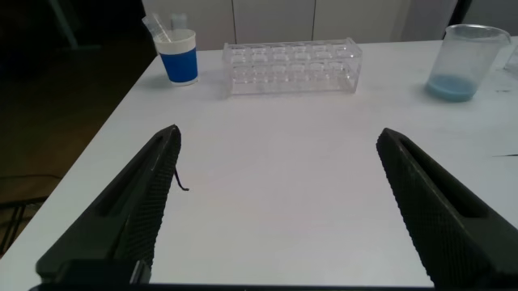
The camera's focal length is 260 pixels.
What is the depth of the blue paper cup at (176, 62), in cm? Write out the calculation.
Physical span ≈ 10.5 cm
Edge pixels: (174, 30), (178, 85)
Apparent span = √((178 - 174)² + (85 - 30)²) = 55 px
Distance = focal length · physical span / apparent span = 260 · 10.5 / 55 = 49.6 cm
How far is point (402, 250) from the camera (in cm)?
25.2
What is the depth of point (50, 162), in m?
1.55
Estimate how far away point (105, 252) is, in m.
0.06
